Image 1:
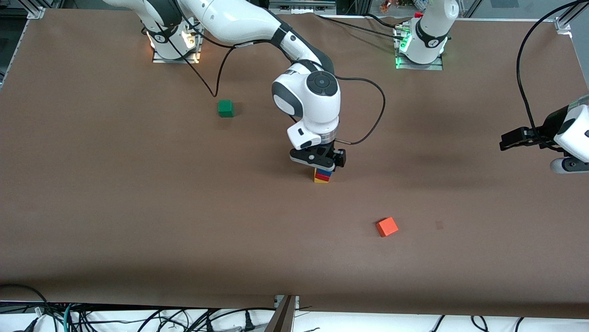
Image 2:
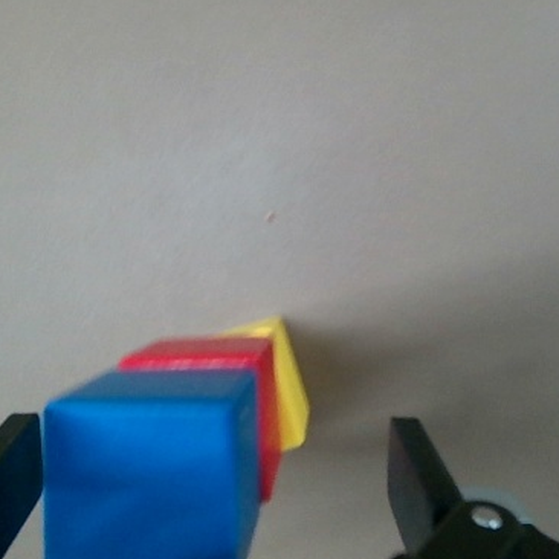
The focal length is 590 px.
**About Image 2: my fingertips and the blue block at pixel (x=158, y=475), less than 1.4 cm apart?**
No

